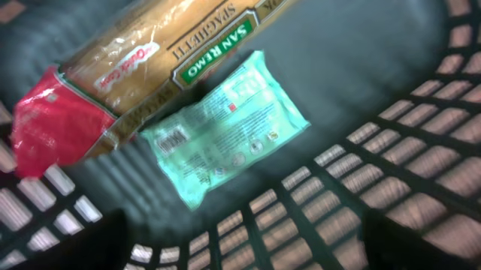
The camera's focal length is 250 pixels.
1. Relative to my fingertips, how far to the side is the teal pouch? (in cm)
left: 1.3 centimetres
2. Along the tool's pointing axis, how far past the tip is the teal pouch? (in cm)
12.1 centimetres
